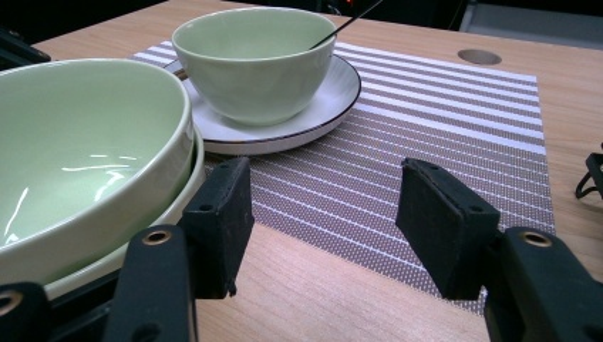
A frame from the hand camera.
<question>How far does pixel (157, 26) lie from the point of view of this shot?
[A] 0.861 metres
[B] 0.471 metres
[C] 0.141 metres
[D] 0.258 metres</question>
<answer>[B]</answer>
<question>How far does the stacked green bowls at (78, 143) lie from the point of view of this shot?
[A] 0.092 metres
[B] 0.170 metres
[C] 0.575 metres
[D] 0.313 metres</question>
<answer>[B]</answer>
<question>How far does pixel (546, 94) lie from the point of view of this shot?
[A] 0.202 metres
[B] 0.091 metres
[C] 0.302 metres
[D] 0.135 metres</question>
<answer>[C]</answer>
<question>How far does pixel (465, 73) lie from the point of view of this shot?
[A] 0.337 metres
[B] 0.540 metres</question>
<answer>[A]</answer>
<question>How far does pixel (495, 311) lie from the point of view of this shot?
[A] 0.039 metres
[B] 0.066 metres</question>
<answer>[B]</answer>
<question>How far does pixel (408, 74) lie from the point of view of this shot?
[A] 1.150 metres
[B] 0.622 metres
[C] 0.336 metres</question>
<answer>[C]</answer>
